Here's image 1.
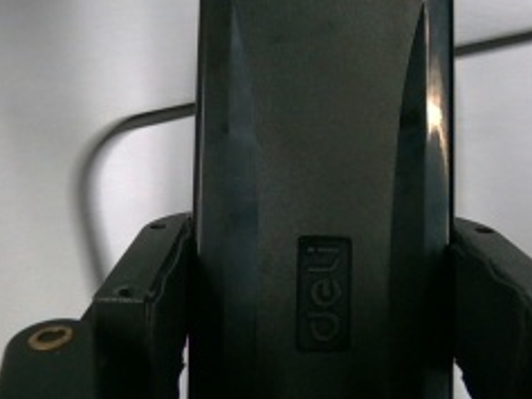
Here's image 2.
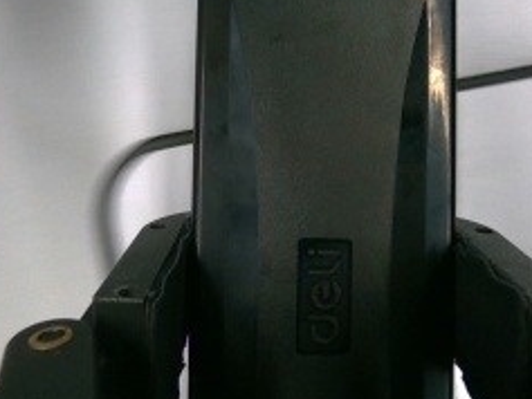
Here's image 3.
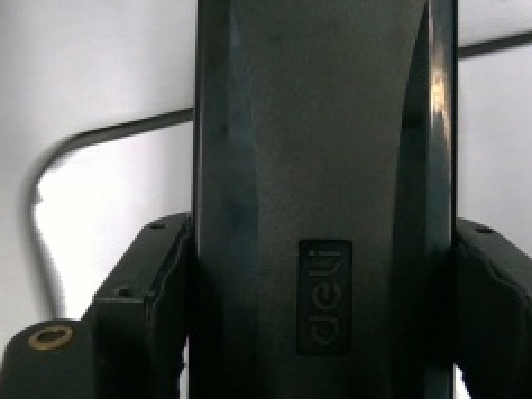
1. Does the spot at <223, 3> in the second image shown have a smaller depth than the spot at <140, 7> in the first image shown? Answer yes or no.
Yes
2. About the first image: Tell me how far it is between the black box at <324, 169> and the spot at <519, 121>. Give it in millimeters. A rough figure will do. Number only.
73
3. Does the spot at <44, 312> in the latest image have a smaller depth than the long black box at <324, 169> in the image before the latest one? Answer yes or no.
No
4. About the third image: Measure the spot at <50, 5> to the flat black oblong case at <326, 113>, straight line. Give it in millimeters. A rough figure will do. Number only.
81
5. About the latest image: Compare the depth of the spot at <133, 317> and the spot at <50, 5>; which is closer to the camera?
spot at <133, 317>
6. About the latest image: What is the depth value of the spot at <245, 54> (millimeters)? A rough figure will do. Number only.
80
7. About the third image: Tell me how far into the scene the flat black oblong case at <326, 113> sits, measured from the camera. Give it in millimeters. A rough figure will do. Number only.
79
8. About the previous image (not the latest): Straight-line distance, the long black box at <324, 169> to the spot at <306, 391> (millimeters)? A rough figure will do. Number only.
35
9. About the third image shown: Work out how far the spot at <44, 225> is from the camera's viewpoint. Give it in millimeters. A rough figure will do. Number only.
114
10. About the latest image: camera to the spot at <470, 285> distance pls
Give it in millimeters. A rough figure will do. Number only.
75
